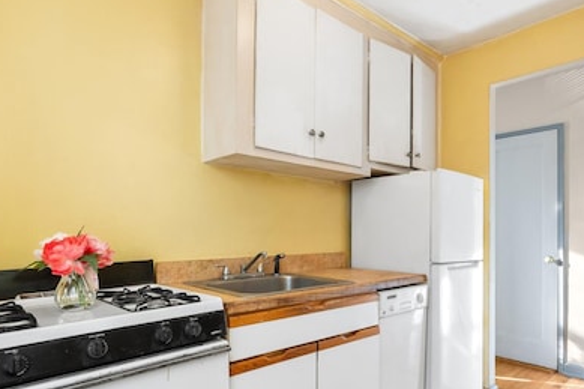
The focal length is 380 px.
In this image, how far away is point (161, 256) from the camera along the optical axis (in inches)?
72.4

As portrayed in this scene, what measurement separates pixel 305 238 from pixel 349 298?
73 centimetres

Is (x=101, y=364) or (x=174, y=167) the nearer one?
(x=101, y=364)

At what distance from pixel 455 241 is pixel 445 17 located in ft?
4.65

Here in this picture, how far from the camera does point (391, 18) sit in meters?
2.55

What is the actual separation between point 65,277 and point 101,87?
0.87m

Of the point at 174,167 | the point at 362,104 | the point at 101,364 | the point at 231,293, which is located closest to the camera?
the point at 101,364

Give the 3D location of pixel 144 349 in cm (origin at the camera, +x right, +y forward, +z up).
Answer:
(-43, 112, -46)

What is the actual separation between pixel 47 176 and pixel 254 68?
3.20 feet

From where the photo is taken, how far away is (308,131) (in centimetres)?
201

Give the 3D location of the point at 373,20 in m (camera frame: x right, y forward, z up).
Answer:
(0.51, 2.48, 1.06)

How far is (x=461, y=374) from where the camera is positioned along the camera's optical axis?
2.19 m

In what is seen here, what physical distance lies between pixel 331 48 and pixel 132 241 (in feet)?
4.66

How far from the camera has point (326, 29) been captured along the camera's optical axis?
2160 millimetres

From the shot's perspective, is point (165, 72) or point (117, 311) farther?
point (165, 72)

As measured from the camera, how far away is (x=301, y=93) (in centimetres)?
201

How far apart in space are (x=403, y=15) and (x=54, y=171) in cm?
214

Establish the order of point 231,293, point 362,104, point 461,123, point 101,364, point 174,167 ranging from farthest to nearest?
point 461,123
point 362,104
point 174,167
point 231,293
point 101,364

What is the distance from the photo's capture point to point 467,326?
2.27 m

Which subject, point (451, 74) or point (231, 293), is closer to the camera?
point (231, 293)

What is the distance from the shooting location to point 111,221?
1.71 metres

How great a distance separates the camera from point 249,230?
7.07ft

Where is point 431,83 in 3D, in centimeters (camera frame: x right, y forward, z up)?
(104, 288, 81)
